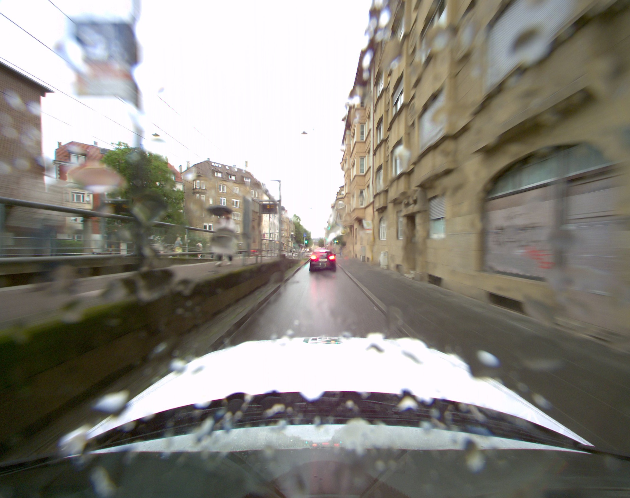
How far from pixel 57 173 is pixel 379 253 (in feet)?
54.0

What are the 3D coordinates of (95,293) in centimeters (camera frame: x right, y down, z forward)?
(-273, 56, 287)

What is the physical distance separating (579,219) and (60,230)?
26.4 ft

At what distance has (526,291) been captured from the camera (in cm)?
484

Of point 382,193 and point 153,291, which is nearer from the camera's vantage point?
point 153,291

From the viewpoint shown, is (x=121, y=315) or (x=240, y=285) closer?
(x=121, y=315)

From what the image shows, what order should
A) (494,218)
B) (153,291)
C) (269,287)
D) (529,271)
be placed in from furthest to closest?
(269,287)
(494,218)
(529,271)
(153,291)

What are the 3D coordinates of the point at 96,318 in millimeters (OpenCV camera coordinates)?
(-2017, 633, 2129)

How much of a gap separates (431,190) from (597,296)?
238 inches

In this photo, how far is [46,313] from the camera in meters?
2.07

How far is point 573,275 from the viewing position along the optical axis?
421 centimetres

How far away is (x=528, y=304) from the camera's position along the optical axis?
188 inches

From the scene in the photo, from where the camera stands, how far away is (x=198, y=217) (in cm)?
5595

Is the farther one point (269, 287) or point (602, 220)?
point (269, 287)

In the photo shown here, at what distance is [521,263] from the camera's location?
5233mm

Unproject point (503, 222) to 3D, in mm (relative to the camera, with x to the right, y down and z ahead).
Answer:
(4493, -596, 5739)

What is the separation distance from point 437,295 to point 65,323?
24.7 feet

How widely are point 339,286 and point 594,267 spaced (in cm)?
672

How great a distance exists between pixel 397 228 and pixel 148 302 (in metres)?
12.5

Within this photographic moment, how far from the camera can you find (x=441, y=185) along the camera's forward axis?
8288mm

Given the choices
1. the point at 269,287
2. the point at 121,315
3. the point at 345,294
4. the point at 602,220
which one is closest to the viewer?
the point at 121,315

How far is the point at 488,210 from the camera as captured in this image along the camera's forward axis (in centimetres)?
626

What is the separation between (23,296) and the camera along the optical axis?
292 inches
